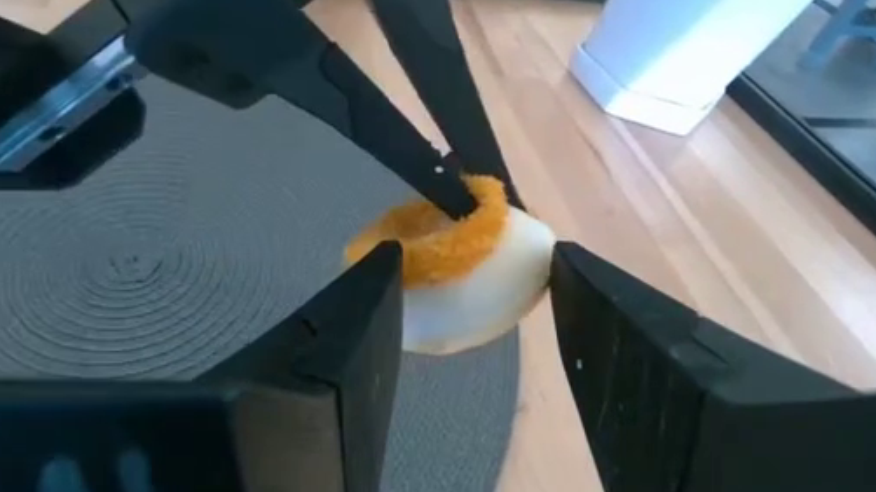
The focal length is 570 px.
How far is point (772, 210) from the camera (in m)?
0.41
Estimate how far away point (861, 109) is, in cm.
271.6
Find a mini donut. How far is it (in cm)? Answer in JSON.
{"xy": [451, 276], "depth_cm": 11.0}
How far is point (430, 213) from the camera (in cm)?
12.5
